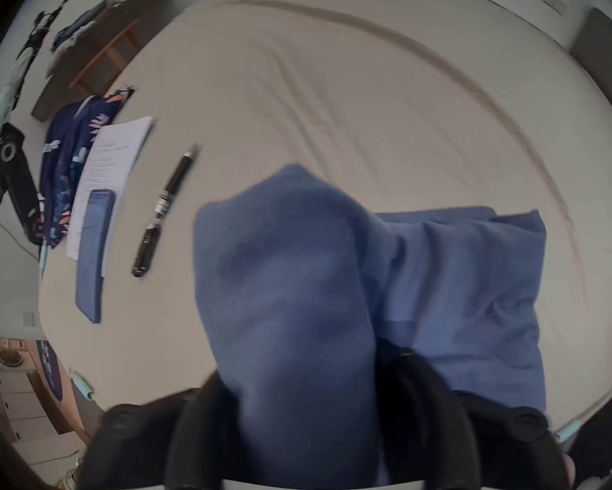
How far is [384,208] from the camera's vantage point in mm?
149

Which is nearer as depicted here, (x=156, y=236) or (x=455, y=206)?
(x=455, y=206)

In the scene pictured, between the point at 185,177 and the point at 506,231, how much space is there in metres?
0.30

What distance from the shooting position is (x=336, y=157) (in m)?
0.16

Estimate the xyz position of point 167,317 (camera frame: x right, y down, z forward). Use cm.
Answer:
(-11.9, 6.1, 15.7)

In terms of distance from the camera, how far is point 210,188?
17.3cm

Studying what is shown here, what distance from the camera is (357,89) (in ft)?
0.58

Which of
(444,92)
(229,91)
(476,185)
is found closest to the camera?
(476,185)

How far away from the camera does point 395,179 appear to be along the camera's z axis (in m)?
0.15

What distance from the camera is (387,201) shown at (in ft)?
0.49

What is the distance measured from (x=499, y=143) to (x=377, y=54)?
17.4 centimetres

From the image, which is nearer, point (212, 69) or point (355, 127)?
point (355, 127)

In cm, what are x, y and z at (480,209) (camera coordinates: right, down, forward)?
(14.0, -2.9, 13.7)

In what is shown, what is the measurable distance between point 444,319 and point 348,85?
23.2 centimetres

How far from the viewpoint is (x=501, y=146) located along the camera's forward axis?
0.14 m

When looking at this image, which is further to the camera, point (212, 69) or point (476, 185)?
point (212, 69)

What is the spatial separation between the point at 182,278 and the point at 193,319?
35mm

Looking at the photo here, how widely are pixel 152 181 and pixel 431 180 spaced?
266 mm

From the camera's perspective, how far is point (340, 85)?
0.18 metres

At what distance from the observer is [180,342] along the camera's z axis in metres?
0.15

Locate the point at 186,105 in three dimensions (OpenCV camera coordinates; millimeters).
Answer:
(-151, -170, 209)

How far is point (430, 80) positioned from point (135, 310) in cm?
38.6

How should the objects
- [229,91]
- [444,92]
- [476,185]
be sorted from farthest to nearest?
[229,91], [444,92], [476,185]
